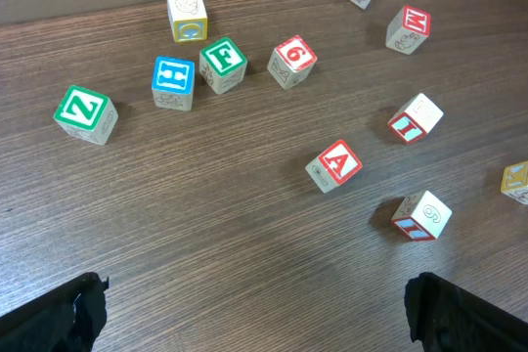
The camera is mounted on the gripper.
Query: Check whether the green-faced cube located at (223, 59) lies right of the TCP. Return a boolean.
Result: False
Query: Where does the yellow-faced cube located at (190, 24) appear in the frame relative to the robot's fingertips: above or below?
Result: Above
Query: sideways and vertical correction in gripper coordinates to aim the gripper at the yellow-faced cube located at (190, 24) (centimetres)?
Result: Left by 6.2 cm / up by 7.0 cm
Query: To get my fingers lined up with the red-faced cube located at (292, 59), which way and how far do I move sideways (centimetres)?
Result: Right by 2.6 cm
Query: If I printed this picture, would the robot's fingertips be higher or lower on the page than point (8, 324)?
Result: Higher
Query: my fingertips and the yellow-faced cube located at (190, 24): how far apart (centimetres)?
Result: 24.7 cm
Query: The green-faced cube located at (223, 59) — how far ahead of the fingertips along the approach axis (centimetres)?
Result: 20.3 cm
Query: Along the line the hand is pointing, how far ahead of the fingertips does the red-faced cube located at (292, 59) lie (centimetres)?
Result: 21.8 cm
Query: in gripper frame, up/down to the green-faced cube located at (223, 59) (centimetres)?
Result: Up by 4.4 cm
